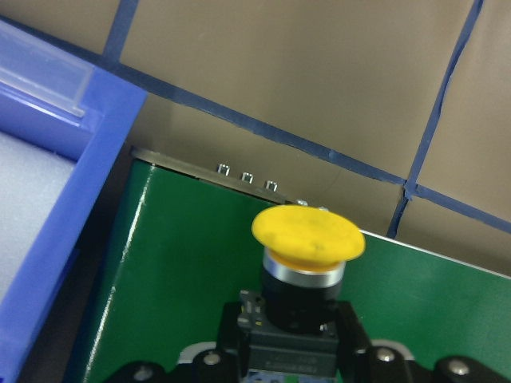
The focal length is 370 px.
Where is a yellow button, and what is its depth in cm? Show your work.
Pixel: (307, 238)
Edge pixels: (252, 227), (363, 249)
Apparent span = sqrt((363 - 252)^2 + (249 - 227)^2) = 113 px
Real span: about 4.4 cm
Depth = focal length * real span / apparent span = 370 * 4.4 / 113 = 14.4 cm
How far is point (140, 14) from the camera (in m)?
0.232
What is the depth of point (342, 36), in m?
0.276
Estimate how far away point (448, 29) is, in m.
0.304
